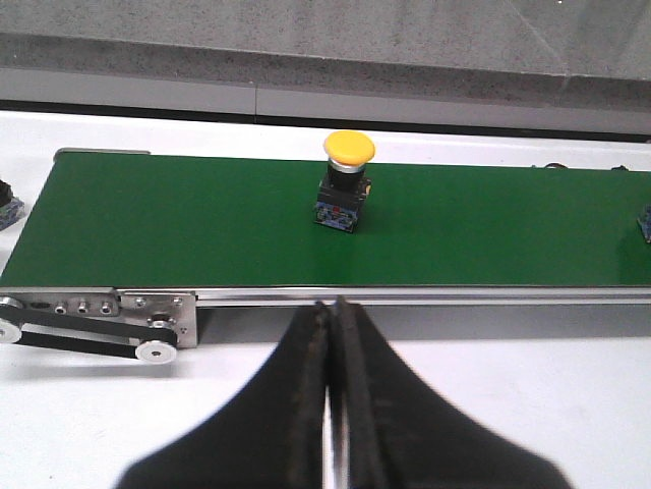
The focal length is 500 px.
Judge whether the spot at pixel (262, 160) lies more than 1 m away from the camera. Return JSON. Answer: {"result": false}
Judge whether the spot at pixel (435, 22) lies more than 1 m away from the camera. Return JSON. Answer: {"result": false}
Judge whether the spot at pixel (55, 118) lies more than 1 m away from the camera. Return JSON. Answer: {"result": false}
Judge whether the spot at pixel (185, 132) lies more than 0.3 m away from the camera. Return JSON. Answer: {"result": true}
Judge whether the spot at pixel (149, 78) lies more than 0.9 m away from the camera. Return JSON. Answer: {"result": false}
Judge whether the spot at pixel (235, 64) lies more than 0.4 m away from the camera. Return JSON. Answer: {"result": true}
